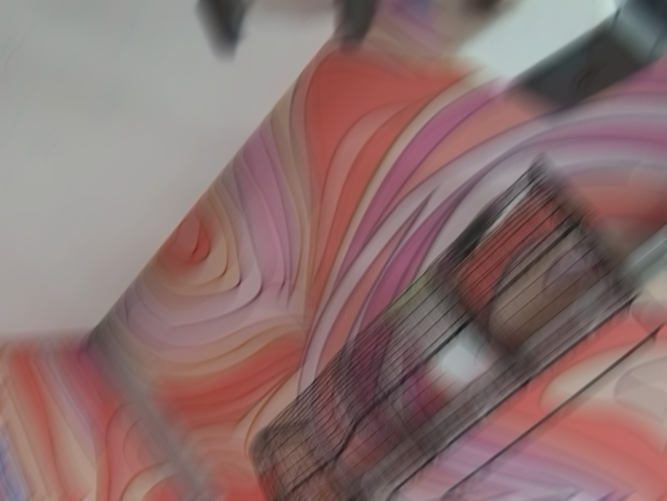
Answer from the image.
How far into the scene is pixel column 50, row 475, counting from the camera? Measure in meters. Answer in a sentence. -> The camera is separated from pixel column 50, row 475 by 0.638 metres.
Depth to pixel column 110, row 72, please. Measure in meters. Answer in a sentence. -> Looking through the camera, pixel column 110, row 72 is about 0.502 metres away.
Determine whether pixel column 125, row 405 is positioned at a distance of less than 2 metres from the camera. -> yes
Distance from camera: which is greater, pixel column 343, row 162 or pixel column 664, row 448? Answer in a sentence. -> Of pixel column 343, row 162 and pixel column 664, row 448, the one farther from the camera is pixel column 343, row 162.
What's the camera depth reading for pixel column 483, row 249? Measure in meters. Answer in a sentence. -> Seen from the camera, pixel column 483, row 249 lies at a depth of 0.632 metres.
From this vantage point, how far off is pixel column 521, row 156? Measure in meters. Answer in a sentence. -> The distance from the camera to pixel column 521, row 156 is 0.665 metres.
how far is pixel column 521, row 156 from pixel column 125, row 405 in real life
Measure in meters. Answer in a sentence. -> Going straight from pixel column 125, row 405 to pixel column 521, row 156 covers 0.574 metres.
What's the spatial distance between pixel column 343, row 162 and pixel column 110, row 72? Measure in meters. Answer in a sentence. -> The estimated distance from pixel column 110, row 72 to pixel column 343, row 162 is 0.302 metres.
